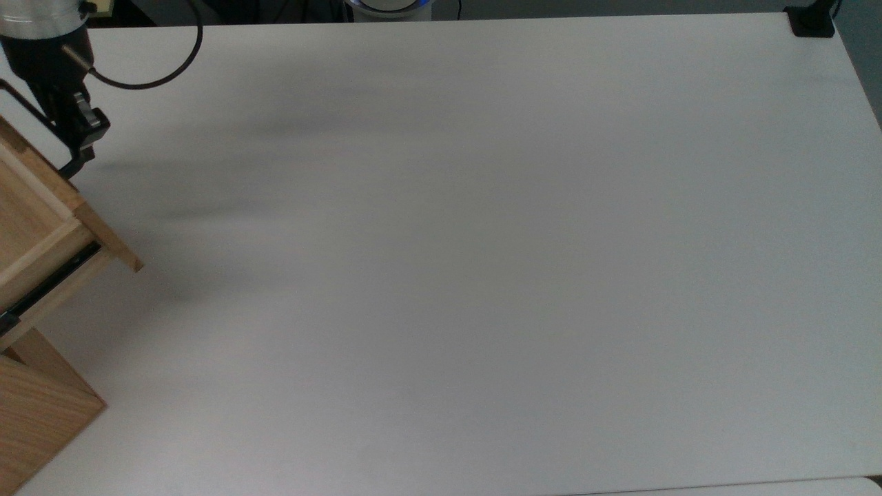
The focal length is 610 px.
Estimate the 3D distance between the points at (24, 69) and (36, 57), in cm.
2.1
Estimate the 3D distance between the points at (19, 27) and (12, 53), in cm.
3.9
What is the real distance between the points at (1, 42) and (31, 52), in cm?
3.0
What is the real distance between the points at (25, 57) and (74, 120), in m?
0.097
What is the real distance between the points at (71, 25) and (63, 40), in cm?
2.2
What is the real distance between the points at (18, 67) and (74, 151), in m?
0.128
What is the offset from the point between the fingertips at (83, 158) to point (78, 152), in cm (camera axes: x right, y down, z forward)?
0.6, -0.3, -2.1
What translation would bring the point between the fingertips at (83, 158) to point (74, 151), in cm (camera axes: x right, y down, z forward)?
0.4, -0.3, -2.4
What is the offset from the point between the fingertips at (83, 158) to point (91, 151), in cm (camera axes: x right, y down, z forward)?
1.8, -0.5, -1.6
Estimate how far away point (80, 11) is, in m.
0.562
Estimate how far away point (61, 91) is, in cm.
60.3
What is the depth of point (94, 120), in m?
0.621
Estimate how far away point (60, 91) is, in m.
0.603
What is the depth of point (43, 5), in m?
0.526
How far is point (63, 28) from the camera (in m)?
0.551
